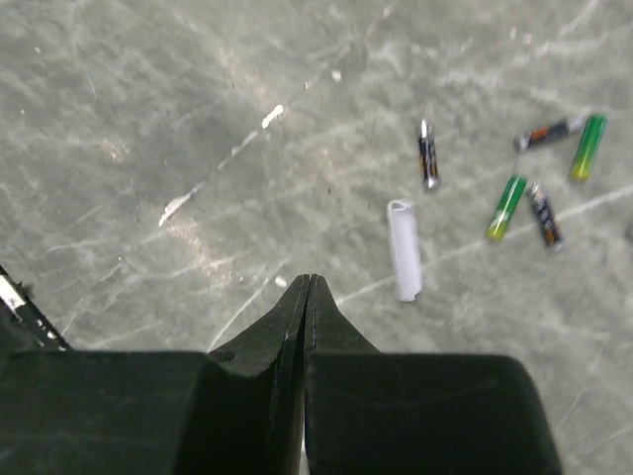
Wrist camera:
What is the distance between the camera and the spot at pixel (520, 240)?
=> ~253 millimeters
Under 580 millimeters from the camera, the spot at pixel (612, 391)? Return a boolean.
=> True
Work out how far the spot at pixel (559, 245) is from the spot at pixel (612, 391).
=> ~100 millimeters
How far away from the viewer does the spot at pixel (159, 238) sit?
=> ~260 millimeters
Please estimate how far the spot at pixel (548, 295) lies from the spot at pixel (503, 80).
=> ~145 millimeters
Quick one: depth of the spot at pixel (559, 245)?
=> ~245 millimeters
The spot at pixel (503, 80) is how far from the camera?
=> ~257 millimeters
